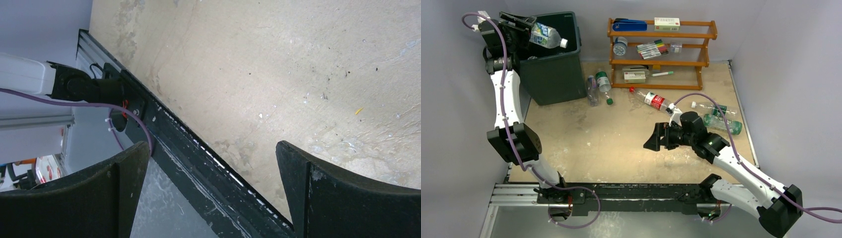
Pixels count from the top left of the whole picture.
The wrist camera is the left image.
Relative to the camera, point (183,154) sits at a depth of 0.398 m.
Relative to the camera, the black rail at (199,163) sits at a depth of 0.374 m.
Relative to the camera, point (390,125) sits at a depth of 0.205 m.
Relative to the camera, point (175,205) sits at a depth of 0.423 m.
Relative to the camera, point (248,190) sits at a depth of 0.316 m.
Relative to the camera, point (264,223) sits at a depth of 0.302 m.
